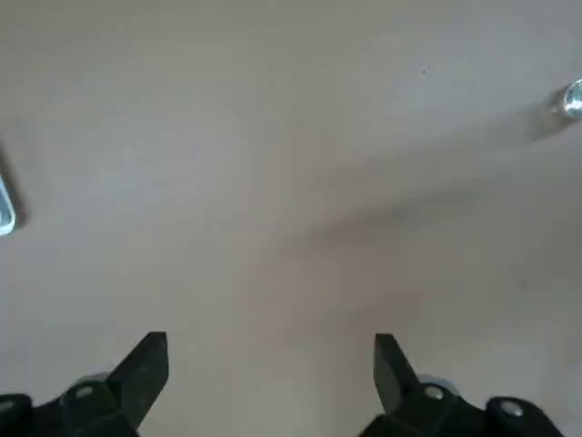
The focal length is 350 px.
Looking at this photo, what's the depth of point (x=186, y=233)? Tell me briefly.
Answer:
55.5 cm, roughly.
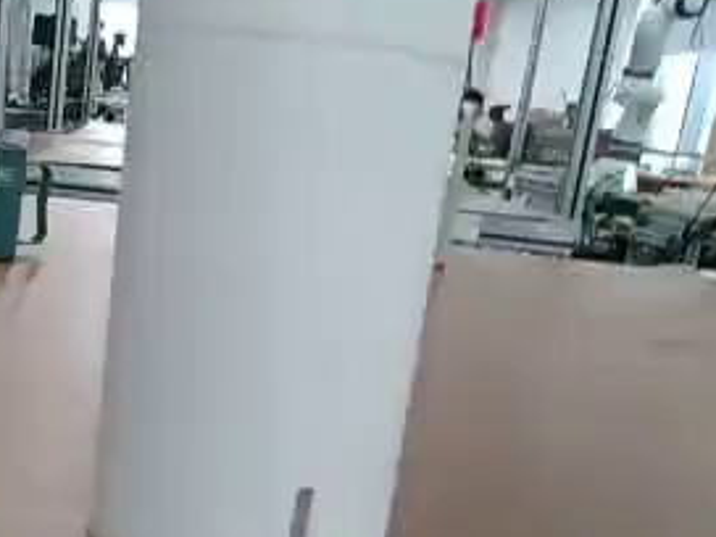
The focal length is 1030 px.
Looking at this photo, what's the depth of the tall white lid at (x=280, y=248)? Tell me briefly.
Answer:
17.5 cm, roughly.
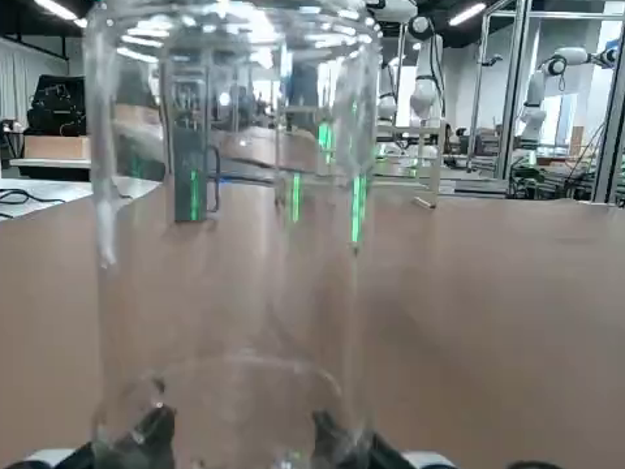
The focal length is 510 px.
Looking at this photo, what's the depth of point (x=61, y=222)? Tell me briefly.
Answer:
70.6 cm, roughly.
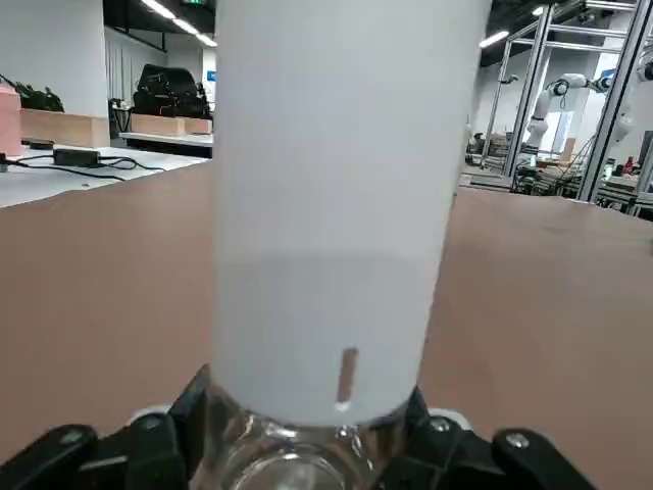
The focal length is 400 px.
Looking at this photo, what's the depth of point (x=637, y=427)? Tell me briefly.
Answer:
21.3 cm, roughly.
